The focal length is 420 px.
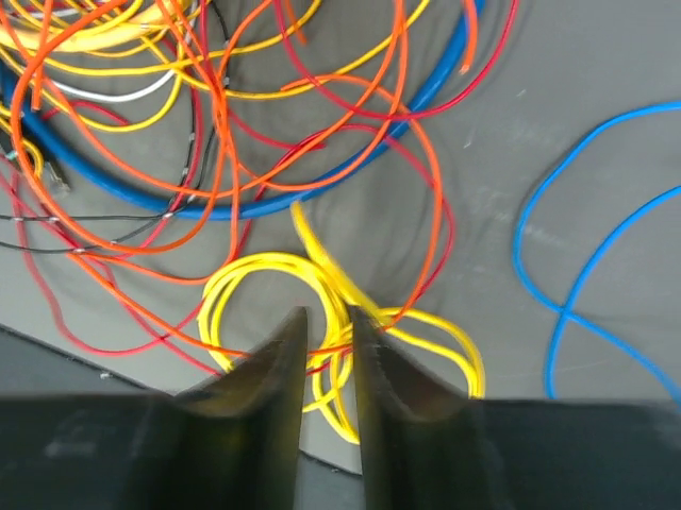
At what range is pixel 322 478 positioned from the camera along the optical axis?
216 millimetres

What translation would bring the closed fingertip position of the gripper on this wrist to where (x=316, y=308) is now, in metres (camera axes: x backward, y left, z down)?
(-0.039, 0.007, 0.002)

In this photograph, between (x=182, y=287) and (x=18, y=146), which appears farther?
(x=182, y=287)

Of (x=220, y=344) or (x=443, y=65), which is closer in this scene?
(x=443, y=65)

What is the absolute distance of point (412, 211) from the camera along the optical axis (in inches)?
6.61

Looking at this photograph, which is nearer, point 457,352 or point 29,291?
point 457,352

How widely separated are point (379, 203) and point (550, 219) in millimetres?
67

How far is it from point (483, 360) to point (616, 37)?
0.430 ft

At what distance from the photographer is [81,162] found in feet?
0.59

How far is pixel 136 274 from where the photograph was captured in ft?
0.65

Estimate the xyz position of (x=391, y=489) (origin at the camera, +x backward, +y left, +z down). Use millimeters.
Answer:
(-62, -8, 35)

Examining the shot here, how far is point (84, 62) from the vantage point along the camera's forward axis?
0.17m

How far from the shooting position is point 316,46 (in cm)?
15.4

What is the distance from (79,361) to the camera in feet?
0.72

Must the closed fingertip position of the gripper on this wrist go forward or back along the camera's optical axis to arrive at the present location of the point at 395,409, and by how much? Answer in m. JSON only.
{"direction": "back", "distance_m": 0.087}

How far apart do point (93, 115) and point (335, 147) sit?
105 millimetres

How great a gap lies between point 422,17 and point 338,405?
0.17m

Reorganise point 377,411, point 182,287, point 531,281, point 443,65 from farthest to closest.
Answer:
1. point 182,287
2. point 531,281
3. point 443,65
4. point 377,411

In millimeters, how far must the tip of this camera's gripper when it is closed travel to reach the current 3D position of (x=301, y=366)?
45

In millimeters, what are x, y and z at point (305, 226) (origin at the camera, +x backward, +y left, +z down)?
(-173, 14, -13)

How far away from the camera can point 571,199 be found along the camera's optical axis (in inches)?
6.18

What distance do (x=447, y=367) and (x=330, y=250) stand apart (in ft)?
0.24

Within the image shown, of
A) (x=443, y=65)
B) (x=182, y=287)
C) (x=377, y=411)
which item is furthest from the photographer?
(x=182, y=287)

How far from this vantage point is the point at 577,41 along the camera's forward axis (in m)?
0.14

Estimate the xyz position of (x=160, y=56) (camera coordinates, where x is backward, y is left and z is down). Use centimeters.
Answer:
(-15.8, 6.9, -7.7)

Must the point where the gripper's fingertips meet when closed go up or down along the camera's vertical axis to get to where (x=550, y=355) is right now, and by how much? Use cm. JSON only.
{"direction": "down", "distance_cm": 2.1}

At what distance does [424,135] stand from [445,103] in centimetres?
1.5
